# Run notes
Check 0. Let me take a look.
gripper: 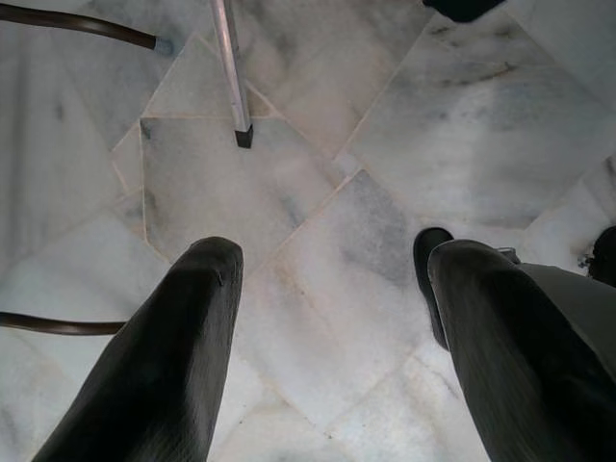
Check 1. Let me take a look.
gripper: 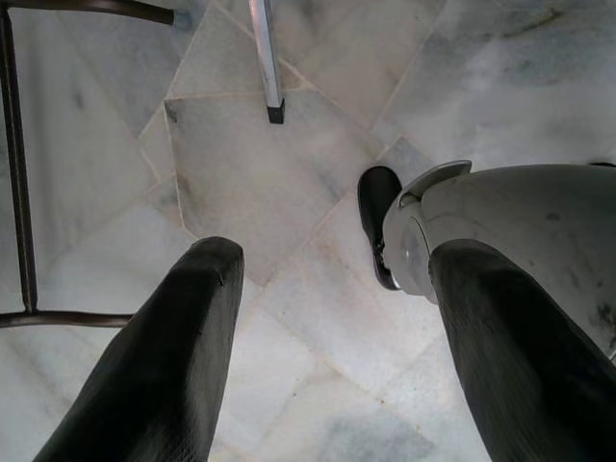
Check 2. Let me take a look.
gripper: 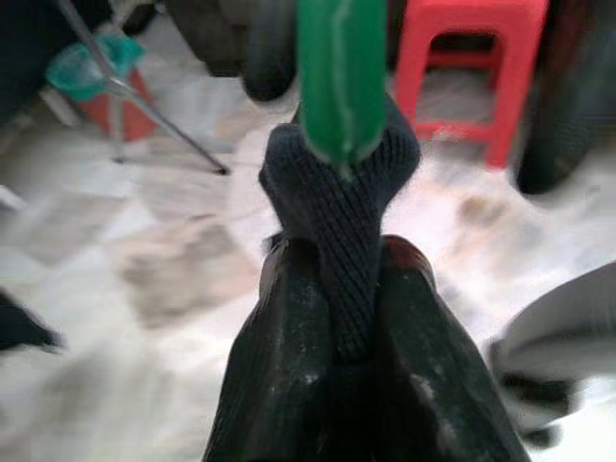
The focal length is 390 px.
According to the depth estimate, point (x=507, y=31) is 80.8cm from the camera.
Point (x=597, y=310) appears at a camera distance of 31.2cm.
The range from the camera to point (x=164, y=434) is 81.4cm.
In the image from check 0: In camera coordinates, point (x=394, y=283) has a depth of 61.0cm.
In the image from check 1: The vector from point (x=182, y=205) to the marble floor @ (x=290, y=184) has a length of 18.5cm.
